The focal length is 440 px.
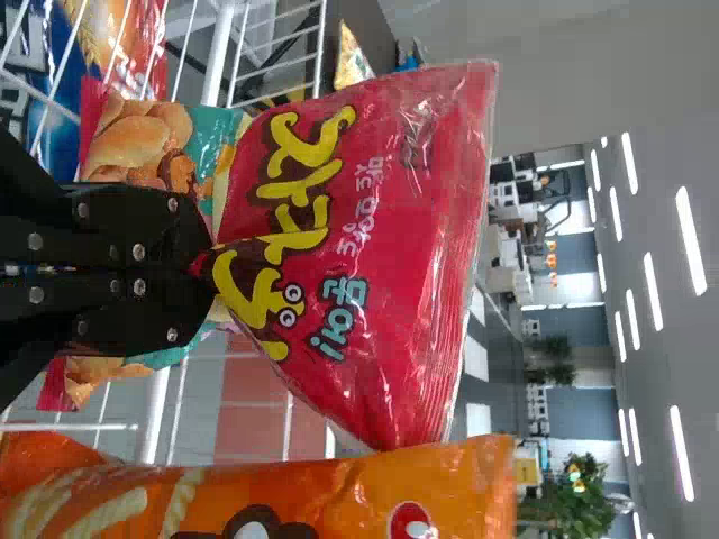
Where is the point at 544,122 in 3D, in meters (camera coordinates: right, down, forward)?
(0.805, -0.647, 1.973)

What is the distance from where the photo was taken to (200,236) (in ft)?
0.48

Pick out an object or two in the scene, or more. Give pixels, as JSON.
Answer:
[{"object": "red snack bag", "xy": [416, 292]}]

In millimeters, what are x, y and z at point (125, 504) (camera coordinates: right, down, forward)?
(-90, 89, 164)

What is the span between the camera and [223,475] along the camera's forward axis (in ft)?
0.55

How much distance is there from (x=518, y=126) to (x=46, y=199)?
2.14m

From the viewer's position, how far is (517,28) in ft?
5.37

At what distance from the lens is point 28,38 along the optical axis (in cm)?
25.7

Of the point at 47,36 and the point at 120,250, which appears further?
the point at 47,36

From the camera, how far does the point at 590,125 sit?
195.8 cm

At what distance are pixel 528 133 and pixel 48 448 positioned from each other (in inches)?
84.67

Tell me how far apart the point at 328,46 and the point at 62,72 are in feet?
2.64

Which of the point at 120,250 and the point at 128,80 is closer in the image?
the point at 120,250

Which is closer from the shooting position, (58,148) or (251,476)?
(251,476)

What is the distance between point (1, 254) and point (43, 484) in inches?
5.42

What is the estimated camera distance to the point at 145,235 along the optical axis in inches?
5.14

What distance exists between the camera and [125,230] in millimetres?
125

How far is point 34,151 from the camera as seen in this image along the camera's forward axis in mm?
248
